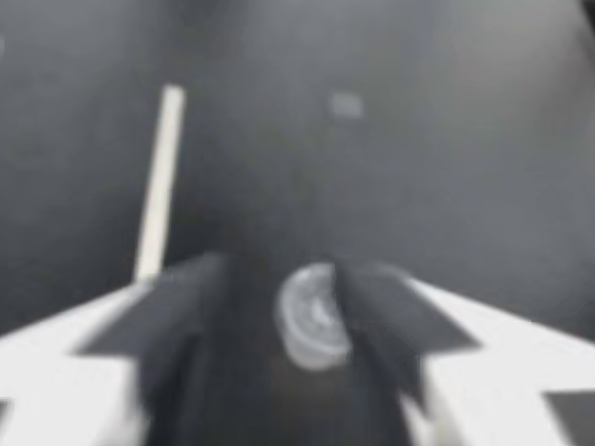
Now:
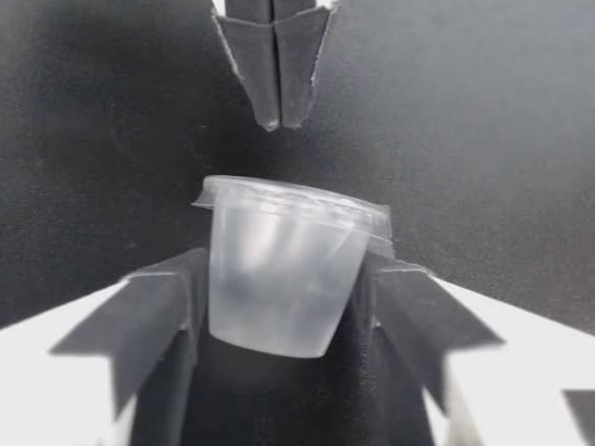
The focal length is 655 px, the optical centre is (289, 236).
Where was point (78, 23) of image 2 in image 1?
[226, 227]
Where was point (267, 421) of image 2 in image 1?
[320, 433]
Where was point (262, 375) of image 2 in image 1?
[318, 409]
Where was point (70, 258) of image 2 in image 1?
[220, 343]
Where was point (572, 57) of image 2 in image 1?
[484, 257]
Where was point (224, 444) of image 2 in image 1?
[298, 442]
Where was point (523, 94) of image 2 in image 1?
[457, 275]
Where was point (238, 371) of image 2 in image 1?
[305, 406]
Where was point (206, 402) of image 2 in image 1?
[289, 420]
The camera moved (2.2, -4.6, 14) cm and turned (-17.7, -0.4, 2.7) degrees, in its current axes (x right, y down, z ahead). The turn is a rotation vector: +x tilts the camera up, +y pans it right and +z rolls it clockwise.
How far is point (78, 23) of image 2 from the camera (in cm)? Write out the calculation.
Same point in image 1: (226, 227)
Lens distortion: small
Without the rotation = (226, 227) rotated by (17.7, 0.4, -2.7) degrees = (222, 20)
Shift in x = 222 - 78 = 144 px
Pixels from centre = 222 - 289 = -67 px
Depth = (focal length * move right - pixels from centre * move ahead) / shift = (655 * 2.2 - (-67) * 14) / 144 = (1441 - (-938)) / 144 = 2379 / 144 = 16.5 cm
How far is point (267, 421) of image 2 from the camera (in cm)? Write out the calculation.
Same point in image 1: (320, 433)
Lens distortion: small
Without the rotation = (320, 433) rotated by (17.7, 0.4, -2.7) degrees = (327, 223)
Shift in y = 223 - 421 = -198 px
Pixels from centre = 223 - 236 = -13 px
Depth = (focal length * move down - pixels from centre * move ahead) / shift = (655 * (-4.6) - (-13) * 14) / (-198) = (-3013 - (-182)) / (-198) = -2831 / (-198) = 14.3 cm
